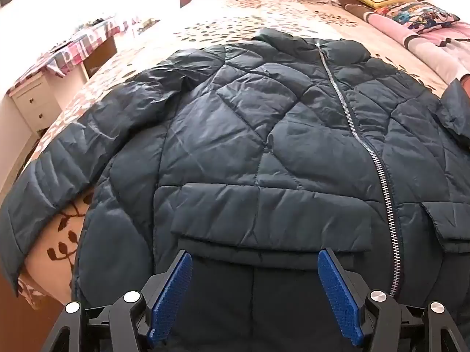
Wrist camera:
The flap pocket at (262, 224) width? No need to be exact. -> 56 millimetres.
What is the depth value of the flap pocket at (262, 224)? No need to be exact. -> 149 millimetres.
